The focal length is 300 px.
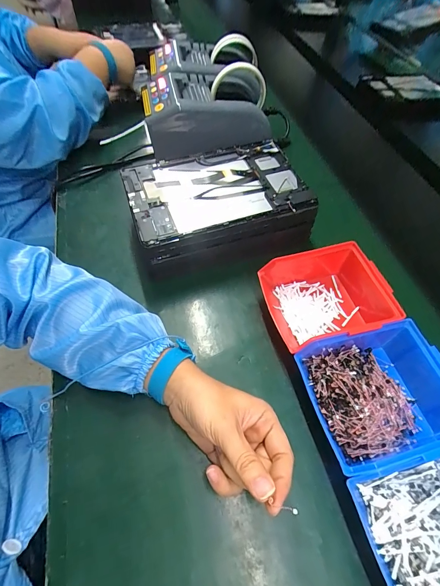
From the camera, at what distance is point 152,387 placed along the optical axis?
1.026 ft

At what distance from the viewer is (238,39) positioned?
17.56 inches

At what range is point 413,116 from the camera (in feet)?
2.455

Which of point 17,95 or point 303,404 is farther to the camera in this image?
point 17,95

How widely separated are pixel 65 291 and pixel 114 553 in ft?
0.825

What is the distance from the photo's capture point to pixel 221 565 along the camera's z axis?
26.4 cm

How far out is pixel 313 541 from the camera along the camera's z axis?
27.2 centimetres

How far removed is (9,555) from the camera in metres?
0.308

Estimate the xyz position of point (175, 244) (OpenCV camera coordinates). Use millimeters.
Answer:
(-56, -60, 369)

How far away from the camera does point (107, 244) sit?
0.468m

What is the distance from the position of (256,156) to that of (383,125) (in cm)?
59.1

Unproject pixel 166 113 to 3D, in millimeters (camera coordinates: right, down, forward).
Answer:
(-78, -259, 428)

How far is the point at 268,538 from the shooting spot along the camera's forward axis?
27.4 cm

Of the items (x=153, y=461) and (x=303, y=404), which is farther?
(x=303, y=404)

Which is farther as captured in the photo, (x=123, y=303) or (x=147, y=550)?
(x=123, y=303)

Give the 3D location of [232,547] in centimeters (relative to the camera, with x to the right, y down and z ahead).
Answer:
(1.1, 23.2, 27.1)

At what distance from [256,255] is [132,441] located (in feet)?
0.931

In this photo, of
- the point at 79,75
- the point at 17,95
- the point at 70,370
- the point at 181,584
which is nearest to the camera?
the point at 181,584

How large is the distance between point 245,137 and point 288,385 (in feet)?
1.335

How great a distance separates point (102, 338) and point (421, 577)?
0.339m

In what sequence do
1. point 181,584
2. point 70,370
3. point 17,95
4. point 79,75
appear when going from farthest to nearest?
point 79,75 → point 17,95 → point 70,370 → point 181,584

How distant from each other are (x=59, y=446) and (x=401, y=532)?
32.8cm

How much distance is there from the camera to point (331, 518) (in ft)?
0.929
